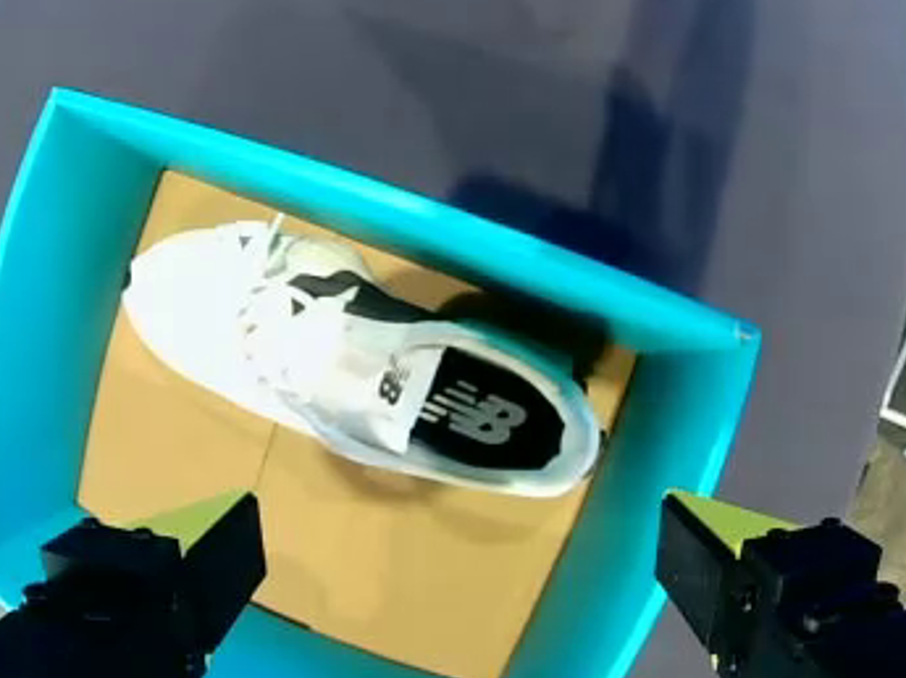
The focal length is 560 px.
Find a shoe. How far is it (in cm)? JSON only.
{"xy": [277, 321], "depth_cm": 26.9}
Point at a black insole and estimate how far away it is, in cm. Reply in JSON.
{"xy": [487, 419], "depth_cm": 30.4}
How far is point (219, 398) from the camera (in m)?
0.35
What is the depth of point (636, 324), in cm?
27.4
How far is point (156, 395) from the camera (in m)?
0.35
